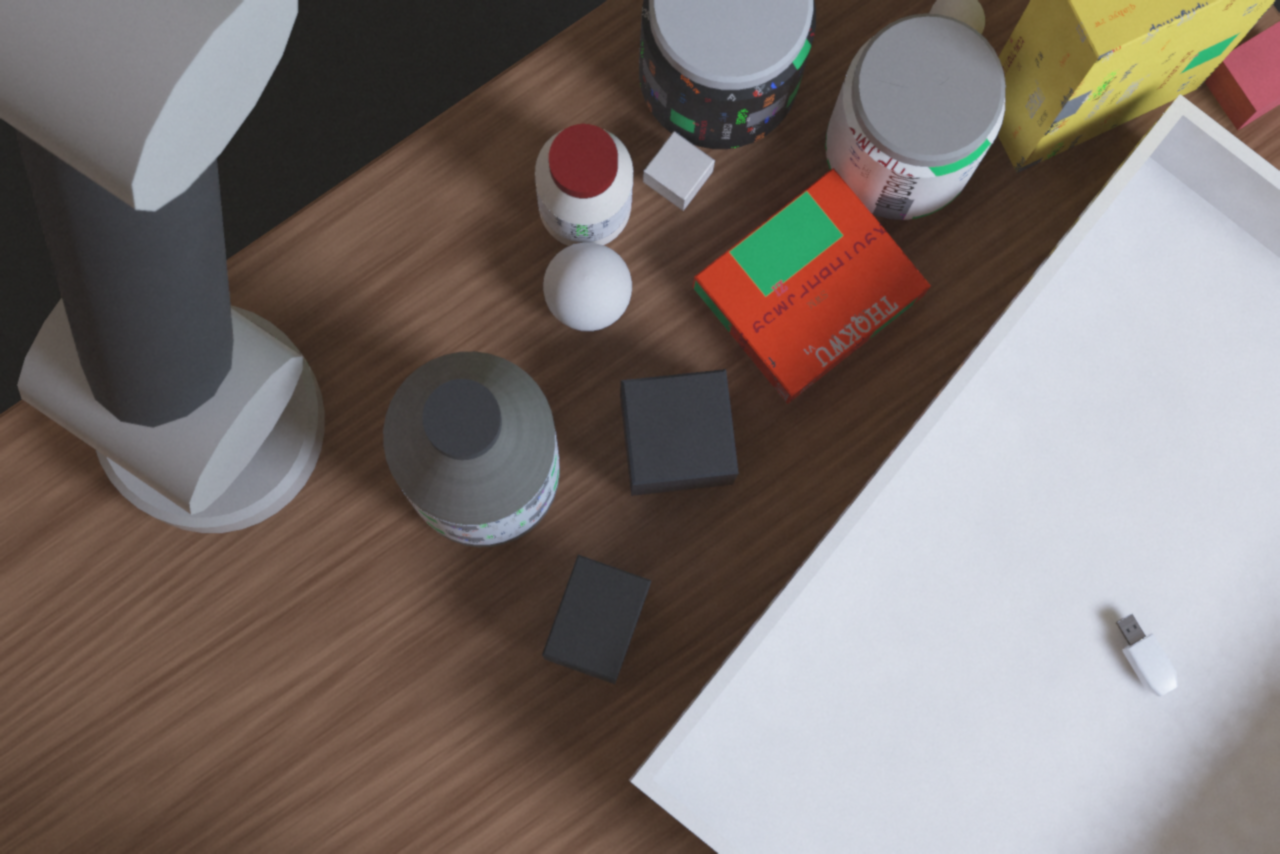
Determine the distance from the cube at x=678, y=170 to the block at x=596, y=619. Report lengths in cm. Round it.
21 centimetres
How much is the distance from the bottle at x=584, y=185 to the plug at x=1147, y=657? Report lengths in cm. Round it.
33 centimetres
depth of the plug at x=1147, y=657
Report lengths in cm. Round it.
111 centimetres
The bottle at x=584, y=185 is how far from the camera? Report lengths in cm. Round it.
106 centimetres
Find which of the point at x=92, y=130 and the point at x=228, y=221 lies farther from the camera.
The point at x=228, y=221
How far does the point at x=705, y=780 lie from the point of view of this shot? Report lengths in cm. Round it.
111 centimetres
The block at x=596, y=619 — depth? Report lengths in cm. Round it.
107 centimetres
